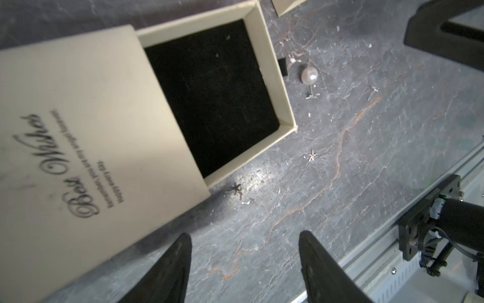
- How far above or below the gripper's pointing line is the drawer box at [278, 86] in the wrist camera image, in cm? Use a full sentence.
- In gripper coordinates, the vertical delta from the gripper's pointing axis to the drawer box is 7.0 centimeters up.
- Q: lateral offset of the earrings from the end effector's fingertips. Report lengths in cm. Use a full sentence.
- In the left-right direction, the earrings are displaced from the claw by 6.6 centimeters right.
- Tell me the gap between the fingertips and the pearl stud. Report lengths in cm. Use a full sentence.
- The pearl stud lies roughly 12.9 centimeters from the fingertips.
- hmm, the drawer box... left of my hand or right? Use a full sentence.
- To bring the tool in line with the drawer box, nudge it right.
